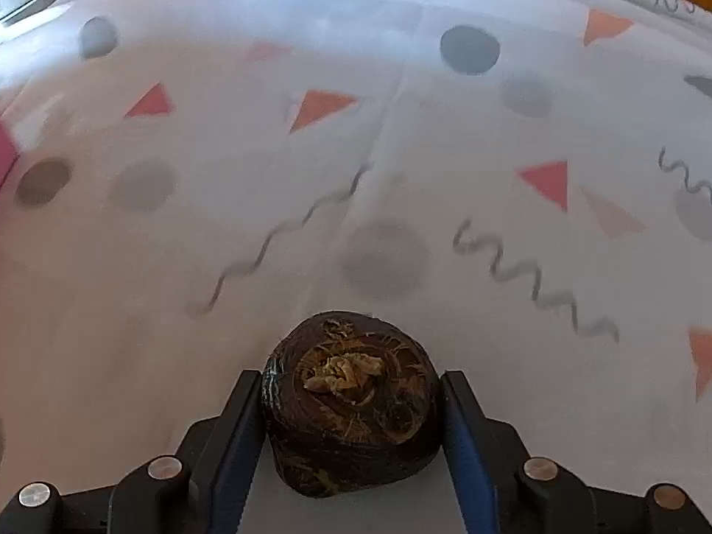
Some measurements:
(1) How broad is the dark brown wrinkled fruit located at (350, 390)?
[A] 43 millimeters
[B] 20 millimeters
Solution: A
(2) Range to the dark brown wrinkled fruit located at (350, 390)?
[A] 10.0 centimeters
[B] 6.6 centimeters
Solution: A
